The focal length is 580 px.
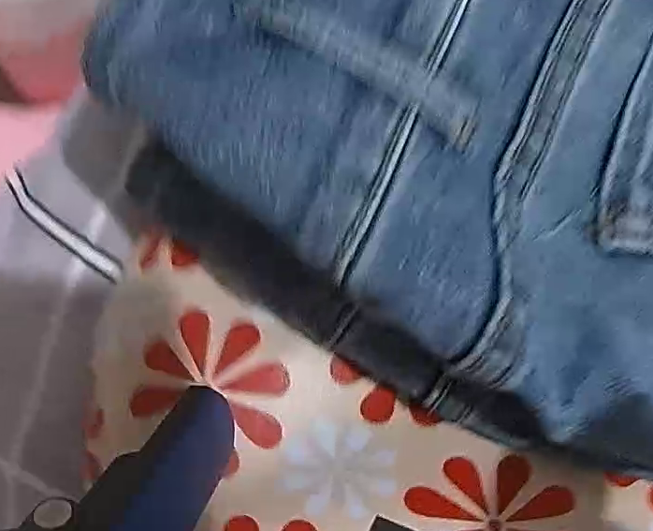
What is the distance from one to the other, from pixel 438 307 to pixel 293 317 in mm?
38

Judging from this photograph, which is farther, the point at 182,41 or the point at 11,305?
the point at 11,305

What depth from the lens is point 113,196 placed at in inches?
7.11

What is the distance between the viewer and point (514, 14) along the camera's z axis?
5.11 inches

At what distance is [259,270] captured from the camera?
14.2 centimetres

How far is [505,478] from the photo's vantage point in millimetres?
122

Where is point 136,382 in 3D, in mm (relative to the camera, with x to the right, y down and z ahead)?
(-48, 29, 136)

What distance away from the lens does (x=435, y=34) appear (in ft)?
0.410

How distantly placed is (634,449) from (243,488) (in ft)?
0.295

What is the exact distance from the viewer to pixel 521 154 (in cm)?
12.6

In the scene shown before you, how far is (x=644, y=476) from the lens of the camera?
114 mm

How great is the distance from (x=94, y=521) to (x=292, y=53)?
9.9cm

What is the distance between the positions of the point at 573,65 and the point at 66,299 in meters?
0.167

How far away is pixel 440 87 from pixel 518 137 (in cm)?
2.2

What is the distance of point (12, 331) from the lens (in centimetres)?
17.4

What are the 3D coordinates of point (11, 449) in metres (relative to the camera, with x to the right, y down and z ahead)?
(-0.108, 0.060, 0.163)

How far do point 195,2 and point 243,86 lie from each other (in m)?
0.025

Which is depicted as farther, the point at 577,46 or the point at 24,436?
the point at 24,436

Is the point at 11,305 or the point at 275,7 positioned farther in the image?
the point at 11,305

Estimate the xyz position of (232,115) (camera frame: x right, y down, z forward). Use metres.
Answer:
(-0.021, -0.031, 0.119)

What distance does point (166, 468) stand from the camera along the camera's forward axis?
91 millimetres
